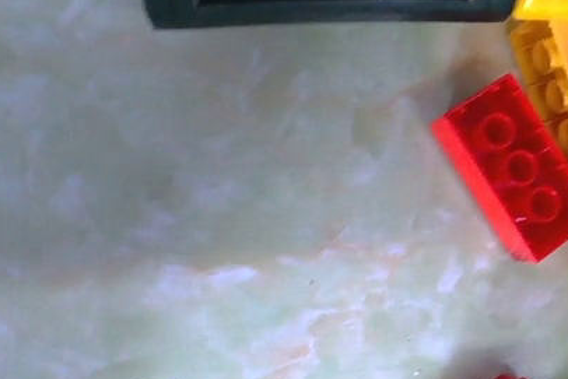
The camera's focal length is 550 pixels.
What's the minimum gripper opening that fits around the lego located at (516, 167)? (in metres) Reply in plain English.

About 0.036 m.

